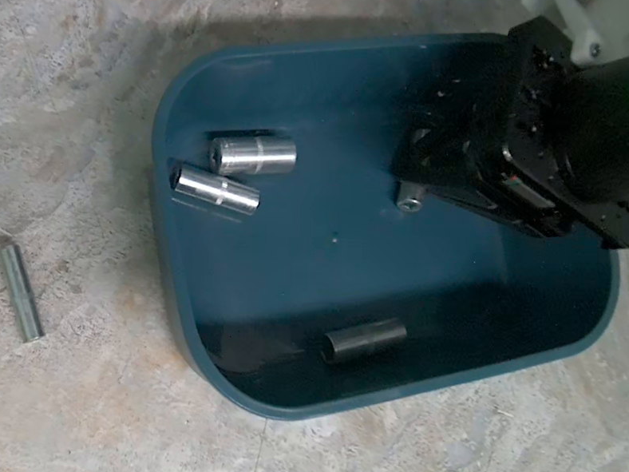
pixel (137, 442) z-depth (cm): 25.9
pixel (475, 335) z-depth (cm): 36.1
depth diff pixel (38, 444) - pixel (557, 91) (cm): -6.9
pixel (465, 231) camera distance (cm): 38.5
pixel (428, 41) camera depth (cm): 31.3
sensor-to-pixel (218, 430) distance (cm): 28.2
